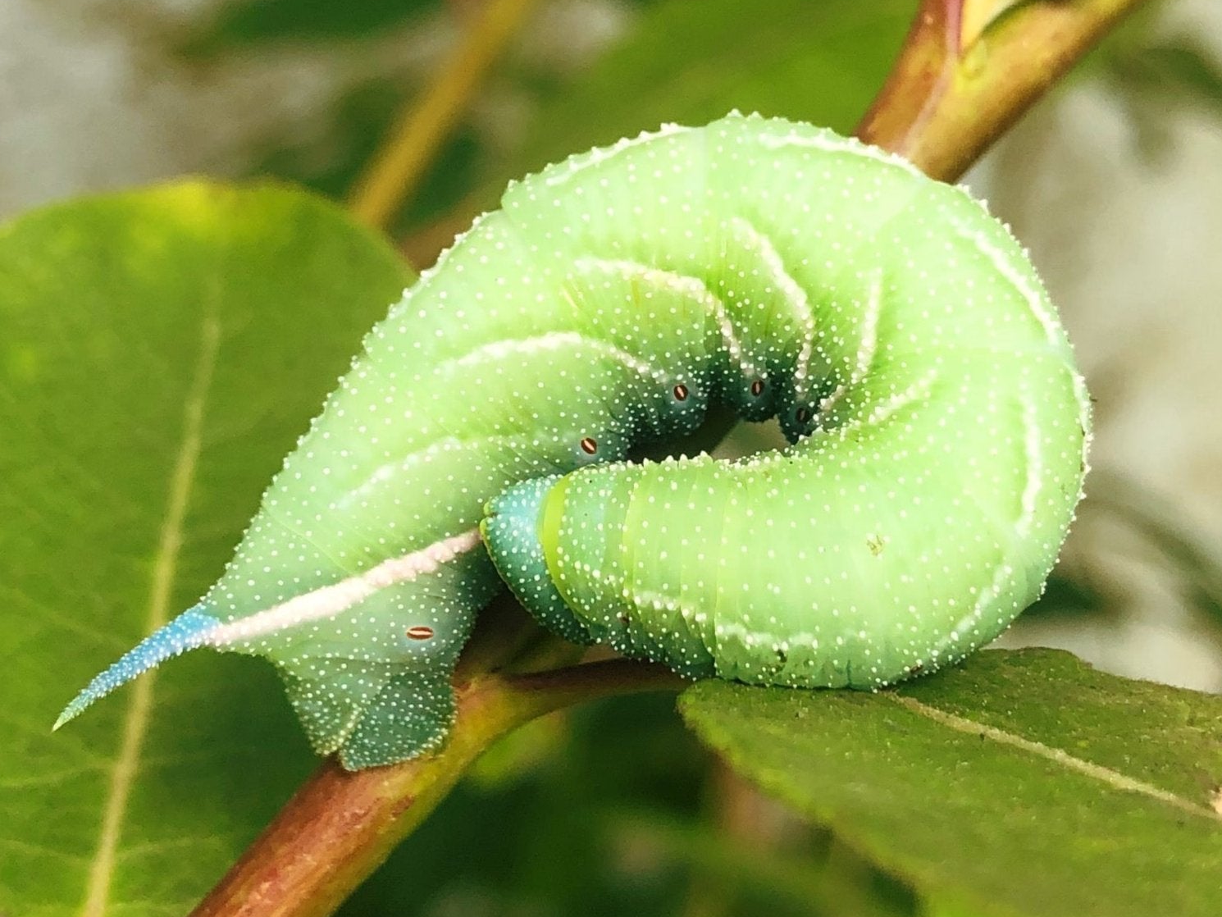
camera to the green caterpillar seen at (626, 371) distance pls
Approximately 9.6 cm.
